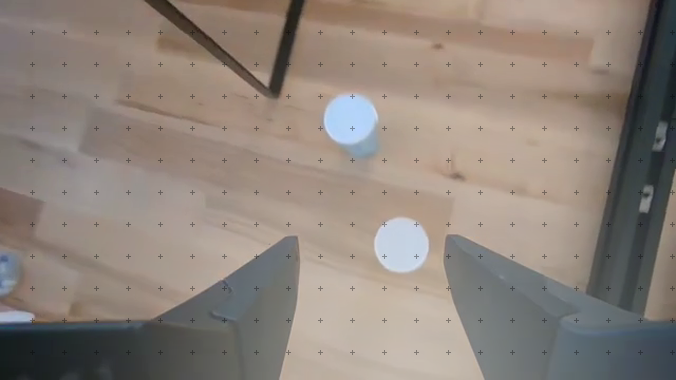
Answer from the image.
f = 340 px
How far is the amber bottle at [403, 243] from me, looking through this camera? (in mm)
165
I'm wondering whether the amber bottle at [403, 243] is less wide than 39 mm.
Yes.
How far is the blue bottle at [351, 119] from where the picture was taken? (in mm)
172
